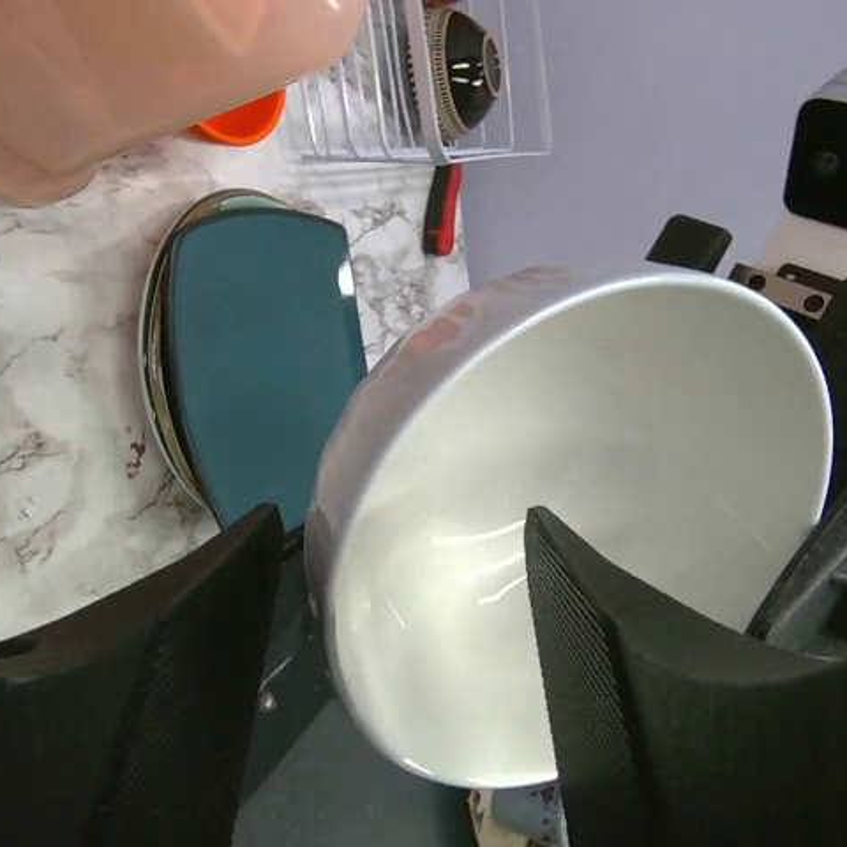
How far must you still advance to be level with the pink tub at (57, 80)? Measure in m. 0.070
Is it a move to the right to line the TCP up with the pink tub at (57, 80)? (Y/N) N
